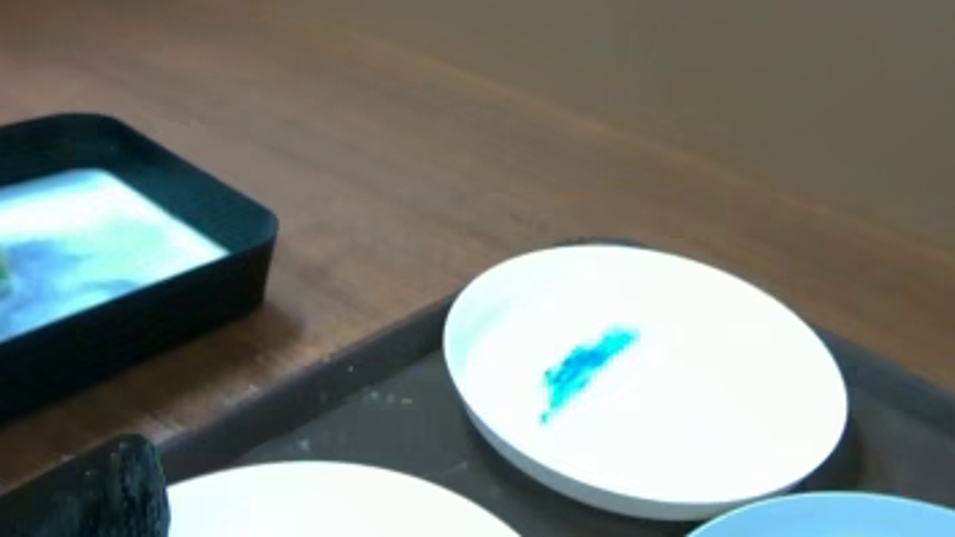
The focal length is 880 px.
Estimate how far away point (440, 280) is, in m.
0.474
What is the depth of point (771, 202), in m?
0.632
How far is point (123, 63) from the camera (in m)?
0.678
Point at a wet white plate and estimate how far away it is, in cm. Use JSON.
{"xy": [647, 381], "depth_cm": 41.4}
